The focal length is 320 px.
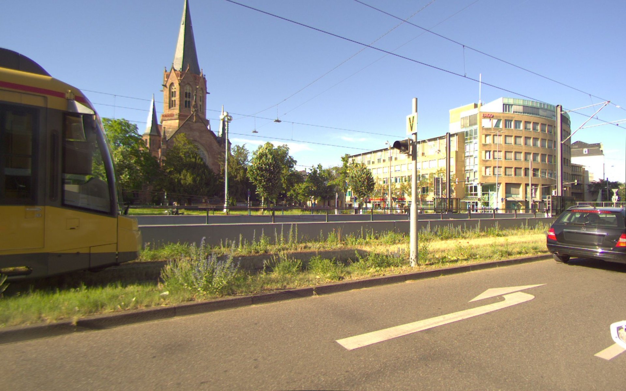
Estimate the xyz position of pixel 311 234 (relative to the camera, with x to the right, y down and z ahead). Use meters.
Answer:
(-0.14, 1.15, 10.58)

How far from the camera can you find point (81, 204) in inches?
216

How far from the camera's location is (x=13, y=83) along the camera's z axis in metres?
4.30

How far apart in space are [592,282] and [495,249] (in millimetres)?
2317

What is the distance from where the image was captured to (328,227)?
10914 mm

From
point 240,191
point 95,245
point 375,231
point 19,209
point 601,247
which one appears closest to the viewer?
point 19,209

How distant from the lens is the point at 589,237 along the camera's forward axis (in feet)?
23.7

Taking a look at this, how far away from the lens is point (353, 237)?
10.7 m

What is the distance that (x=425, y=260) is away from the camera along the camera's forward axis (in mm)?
7322

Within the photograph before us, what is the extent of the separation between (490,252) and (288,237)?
17.5 ft

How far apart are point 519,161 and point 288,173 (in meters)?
53.7

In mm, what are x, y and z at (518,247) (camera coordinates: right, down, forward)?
(5875, 1385, 9292)

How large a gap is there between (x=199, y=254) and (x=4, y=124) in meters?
4.32

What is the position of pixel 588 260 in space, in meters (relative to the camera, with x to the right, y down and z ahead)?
(7.03, 1.55, 8.27)

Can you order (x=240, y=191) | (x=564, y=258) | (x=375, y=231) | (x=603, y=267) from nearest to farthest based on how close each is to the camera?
(x=603, y=267)
(x=564, y=258)
(x=375, y=231)
(x=240, y=191)

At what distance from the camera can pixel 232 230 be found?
364 inches

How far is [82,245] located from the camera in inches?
192

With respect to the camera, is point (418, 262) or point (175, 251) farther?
point (175, 251)

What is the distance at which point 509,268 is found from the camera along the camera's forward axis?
23.4 ft

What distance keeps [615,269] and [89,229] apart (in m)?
10.6

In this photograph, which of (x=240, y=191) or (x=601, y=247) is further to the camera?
(x=240, y=191)

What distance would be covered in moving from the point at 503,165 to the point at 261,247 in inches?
3129
